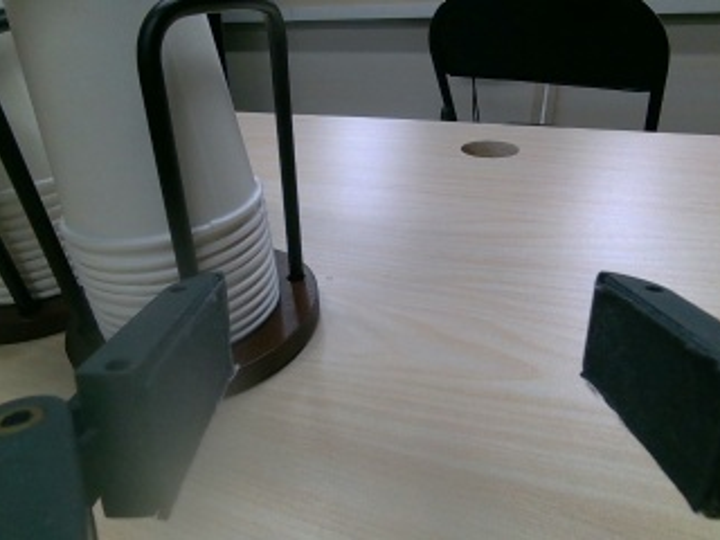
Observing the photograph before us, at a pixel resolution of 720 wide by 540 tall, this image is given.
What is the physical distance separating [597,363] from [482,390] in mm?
91

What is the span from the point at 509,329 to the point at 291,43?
1.637 metres

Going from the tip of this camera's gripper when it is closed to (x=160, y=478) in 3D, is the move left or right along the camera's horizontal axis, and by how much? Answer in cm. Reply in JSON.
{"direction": "left", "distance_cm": 3.9}

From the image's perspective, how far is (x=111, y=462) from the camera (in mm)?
67

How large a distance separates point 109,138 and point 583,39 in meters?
0.884

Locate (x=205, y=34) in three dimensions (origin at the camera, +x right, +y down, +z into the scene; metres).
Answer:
(-0.050, -0.077, 0.159)

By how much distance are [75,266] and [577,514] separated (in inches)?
7.31

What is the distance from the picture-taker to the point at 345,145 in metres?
0.453

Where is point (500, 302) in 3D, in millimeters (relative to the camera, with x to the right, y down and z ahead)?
(66, 15, 229)

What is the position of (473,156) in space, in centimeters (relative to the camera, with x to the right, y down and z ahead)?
(9.5, -9.5, 40.7)

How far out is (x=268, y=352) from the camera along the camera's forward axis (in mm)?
189

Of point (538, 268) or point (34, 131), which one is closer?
point (34, 131)

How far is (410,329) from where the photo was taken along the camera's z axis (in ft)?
0.704

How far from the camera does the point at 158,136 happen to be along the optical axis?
14.0cm

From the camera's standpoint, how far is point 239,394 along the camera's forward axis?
0.610 ft

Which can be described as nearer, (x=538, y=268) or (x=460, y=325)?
(x=460, y=325)

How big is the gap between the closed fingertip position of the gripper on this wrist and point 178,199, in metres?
0.081

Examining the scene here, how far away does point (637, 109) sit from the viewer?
1.340 meters

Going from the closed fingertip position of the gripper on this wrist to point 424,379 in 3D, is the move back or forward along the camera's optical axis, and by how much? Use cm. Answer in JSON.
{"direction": "forward", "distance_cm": 7.6}

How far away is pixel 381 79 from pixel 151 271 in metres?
1.537

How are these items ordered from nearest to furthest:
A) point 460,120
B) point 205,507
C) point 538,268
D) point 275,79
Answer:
point 205,507
point 275,79
point 538,268
point 460,120

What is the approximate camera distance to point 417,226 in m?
0.302

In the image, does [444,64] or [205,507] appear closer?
[205,507]

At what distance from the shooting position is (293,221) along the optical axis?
0.722ft

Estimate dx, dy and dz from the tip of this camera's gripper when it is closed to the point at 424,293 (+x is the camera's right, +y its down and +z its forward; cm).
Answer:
(2.1, 0.5, 12.6)

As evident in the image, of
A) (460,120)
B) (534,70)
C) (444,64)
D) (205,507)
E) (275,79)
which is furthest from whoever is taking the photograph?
(460,120)

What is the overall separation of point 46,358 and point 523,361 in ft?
0.657
